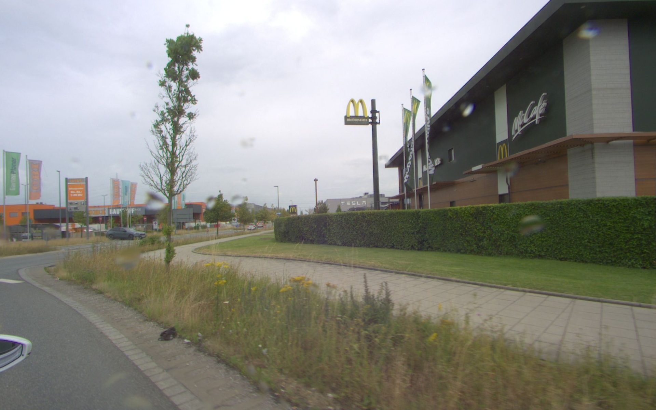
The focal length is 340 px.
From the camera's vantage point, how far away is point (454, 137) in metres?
28.3

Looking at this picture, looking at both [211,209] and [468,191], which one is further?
[211,209]

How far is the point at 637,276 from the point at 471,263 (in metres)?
3.54

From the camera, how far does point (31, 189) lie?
3810 cm

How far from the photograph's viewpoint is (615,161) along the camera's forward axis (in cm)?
1341

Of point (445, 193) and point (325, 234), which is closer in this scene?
point (325, 234)

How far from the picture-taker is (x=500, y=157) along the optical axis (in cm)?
2088

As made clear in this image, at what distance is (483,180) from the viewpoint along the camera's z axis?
23.3 meters

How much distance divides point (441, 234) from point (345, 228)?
194 inches

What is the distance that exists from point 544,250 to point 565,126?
27.8 feet

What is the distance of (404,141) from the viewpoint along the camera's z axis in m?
27.4

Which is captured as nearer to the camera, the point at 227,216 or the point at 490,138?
the point at 490,138

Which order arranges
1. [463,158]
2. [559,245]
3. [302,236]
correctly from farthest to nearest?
[463,158], [302,236], [559,245]

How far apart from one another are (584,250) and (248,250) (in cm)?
1208

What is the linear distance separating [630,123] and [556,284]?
444 inches

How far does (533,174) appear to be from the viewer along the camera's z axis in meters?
17.5

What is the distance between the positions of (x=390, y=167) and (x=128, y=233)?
37.4 m

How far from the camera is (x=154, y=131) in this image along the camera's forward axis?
8013 mm

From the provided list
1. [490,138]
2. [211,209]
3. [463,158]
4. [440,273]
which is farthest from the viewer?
[211,209]

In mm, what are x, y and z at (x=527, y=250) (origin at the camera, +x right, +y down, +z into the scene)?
(5937, 1127, 10022)

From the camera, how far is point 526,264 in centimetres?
911

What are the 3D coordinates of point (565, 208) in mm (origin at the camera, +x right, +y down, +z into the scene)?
(6506, -62, 9203)

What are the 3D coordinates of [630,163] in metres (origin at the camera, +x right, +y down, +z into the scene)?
(12.06, -1.85, 13.40)
